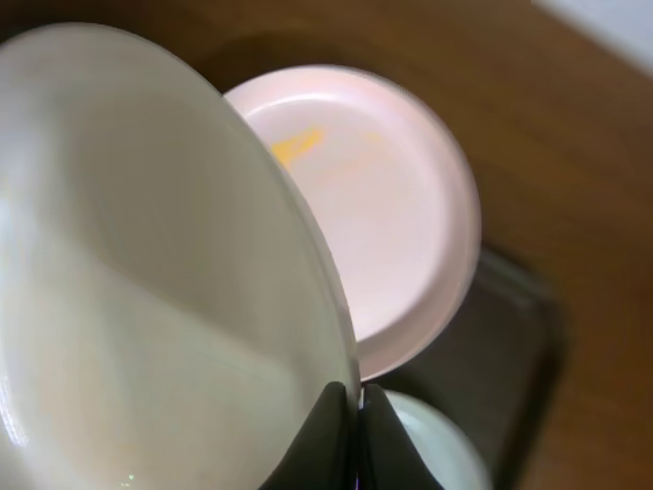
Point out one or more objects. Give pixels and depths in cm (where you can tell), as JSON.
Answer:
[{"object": "white plate", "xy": [112, 272]}, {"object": "dark tray", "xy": [508, 357], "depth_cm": 31.0}]

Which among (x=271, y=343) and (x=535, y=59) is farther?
(x=535, y=59)

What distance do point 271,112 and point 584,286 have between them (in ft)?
0.88

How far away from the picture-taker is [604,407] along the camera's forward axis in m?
0.33

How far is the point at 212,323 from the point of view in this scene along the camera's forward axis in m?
0.13

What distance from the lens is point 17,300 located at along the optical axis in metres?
0.17

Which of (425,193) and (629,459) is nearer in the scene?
(425,193)

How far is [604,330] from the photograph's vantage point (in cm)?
33.2

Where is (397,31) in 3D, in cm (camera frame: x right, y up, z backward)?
(5.3, 15.8, -32.2)

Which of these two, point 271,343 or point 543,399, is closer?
point 271,343

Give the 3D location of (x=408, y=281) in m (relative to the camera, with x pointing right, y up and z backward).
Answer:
(0.054, -0.024, -0.287)

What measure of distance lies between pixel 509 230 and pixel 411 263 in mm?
92

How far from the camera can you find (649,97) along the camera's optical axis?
366 millimetres

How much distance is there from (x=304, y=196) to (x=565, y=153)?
0.722 feet

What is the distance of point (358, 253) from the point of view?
284 mm

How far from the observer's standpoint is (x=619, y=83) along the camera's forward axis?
36.1 cm

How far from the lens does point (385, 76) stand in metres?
0.32

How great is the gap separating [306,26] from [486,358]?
0.27 m
